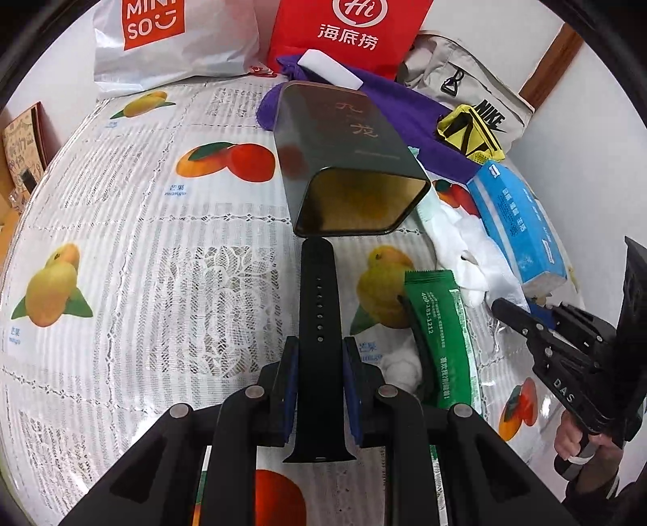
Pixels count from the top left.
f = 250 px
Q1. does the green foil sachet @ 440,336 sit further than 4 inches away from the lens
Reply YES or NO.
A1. YES

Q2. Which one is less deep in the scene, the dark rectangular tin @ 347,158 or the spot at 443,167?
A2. The dark rectangular tin @ 347,158

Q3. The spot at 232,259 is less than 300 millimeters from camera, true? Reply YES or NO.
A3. YES

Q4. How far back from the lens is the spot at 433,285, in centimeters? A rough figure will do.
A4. Around 15 centimeters

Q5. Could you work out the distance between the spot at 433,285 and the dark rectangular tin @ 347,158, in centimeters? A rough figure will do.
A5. Around 10 centimeters

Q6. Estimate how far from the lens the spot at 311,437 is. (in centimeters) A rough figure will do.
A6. Around 9 centimeters

